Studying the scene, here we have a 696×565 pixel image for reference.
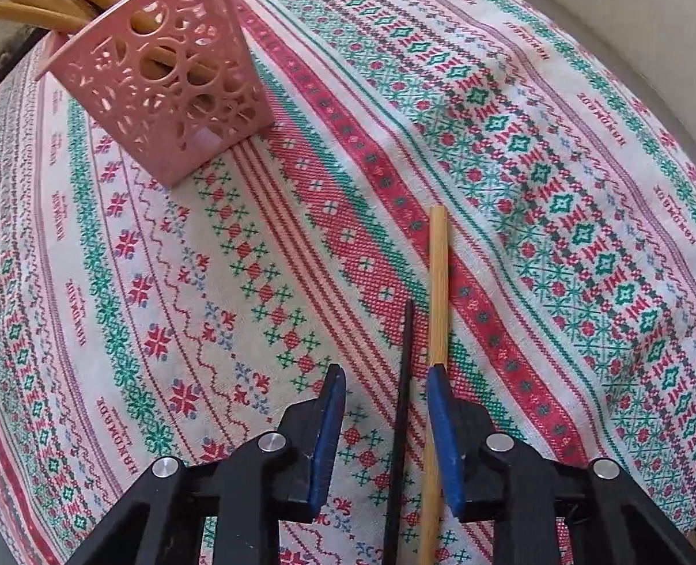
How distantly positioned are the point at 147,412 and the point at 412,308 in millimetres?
118

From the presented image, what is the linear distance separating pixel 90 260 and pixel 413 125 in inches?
6.75

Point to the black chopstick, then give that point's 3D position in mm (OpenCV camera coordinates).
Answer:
[402,409], at (18, 44, 116)

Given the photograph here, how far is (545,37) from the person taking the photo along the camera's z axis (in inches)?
6.14

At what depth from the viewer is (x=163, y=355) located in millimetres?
132

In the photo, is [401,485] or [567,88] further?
[567,88]

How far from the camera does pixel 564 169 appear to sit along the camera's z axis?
0.134 m

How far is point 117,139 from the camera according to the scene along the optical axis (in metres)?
0.109

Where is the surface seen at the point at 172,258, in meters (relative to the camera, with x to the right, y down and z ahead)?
(-0.078, -0.011, 0.143)

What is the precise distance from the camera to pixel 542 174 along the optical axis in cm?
13.5

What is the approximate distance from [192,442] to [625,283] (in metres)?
0.193

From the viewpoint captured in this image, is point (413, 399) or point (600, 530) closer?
point (600, 530)

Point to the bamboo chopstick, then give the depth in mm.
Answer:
(437, 282), 123 mm

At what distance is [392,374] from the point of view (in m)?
0.122

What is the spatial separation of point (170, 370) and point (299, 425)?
7.3 centimetres

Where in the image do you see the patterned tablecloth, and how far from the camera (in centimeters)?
[533, 155], 13.7 centimeters

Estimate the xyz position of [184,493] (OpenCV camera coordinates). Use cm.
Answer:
(-3.9, 4.8, 6.5)

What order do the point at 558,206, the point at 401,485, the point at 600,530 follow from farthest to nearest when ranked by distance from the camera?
1. the point at 558,206
2. the point at 401,485
3. the point at 600,530

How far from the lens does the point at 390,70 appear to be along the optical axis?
0.512 feet

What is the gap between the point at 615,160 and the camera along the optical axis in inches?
5.24

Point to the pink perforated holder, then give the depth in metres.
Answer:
(170,86), 0.106 metres
